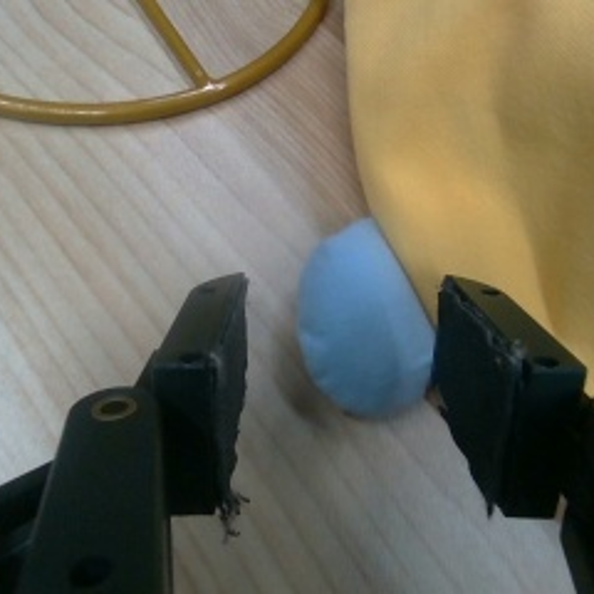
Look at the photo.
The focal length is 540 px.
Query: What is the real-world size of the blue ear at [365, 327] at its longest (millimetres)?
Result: around 40 millimetres
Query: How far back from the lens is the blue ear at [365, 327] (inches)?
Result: around 4.6 inches
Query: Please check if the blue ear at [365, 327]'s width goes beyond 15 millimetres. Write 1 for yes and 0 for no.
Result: 1
